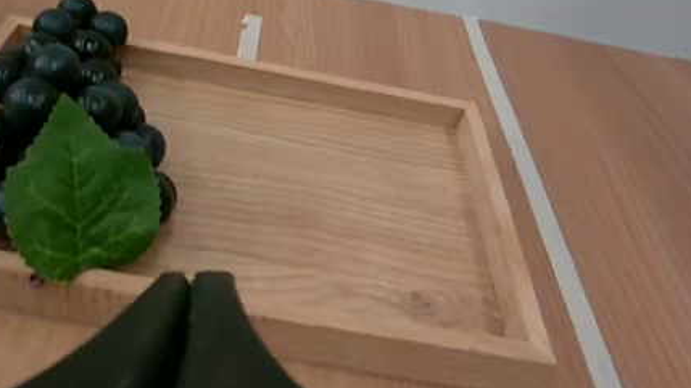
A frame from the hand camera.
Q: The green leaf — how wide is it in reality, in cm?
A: It measures about 5.3 centimeters.
